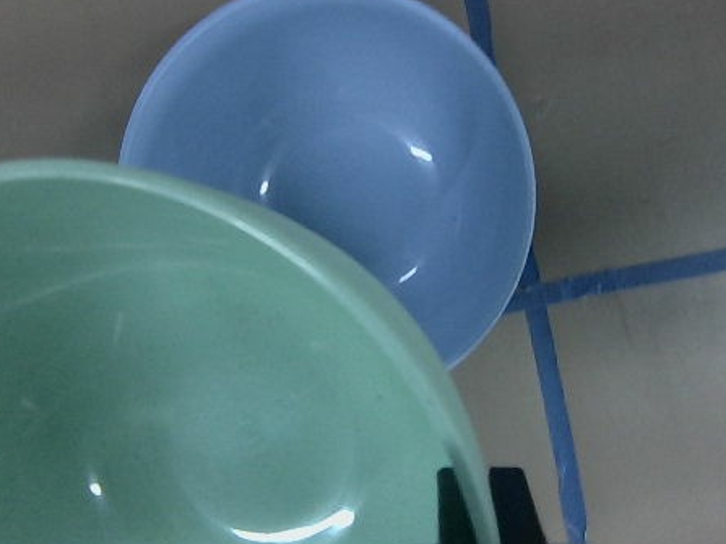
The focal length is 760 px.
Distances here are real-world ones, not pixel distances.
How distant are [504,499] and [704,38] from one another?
0.841 feet

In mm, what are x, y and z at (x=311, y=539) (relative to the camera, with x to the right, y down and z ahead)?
(-13, 68, 199)

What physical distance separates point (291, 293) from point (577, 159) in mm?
189

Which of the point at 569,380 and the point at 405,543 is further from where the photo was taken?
the point at 569,380

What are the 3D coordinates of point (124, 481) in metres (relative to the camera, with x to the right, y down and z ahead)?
(-0.060, 0.053, 0.200)

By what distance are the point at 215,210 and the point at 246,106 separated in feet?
0.530

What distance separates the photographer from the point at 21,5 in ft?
1.155

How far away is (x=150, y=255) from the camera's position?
0.184m

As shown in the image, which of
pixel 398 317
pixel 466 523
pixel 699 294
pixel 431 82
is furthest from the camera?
pixel 699 294

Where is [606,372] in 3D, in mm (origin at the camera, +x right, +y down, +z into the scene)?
(112, 46, 343)

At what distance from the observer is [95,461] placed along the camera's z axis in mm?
199

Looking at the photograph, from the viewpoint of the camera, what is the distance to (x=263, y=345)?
0.191 m

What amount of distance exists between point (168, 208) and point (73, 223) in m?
0.022

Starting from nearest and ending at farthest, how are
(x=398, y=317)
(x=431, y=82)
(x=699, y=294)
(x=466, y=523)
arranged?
1. (x=466, y=523)
2. (x=398, y=317)
3. (x=431, y=82)
4. (x=699, y=294)

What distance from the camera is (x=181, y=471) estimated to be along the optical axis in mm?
201

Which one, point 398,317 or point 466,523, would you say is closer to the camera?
point 466,523

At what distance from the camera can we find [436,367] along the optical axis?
162 millimetres

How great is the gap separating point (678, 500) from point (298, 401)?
9.37 inches

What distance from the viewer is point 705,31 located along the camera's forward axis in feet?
1.021

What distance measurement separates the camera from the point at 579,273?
33.6 centimetres

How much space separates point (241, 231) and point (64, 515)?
8.7 cm

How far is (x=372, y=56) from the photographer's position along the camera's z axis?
11.74 inches

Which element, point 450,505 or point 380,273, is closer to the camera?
point 450,505
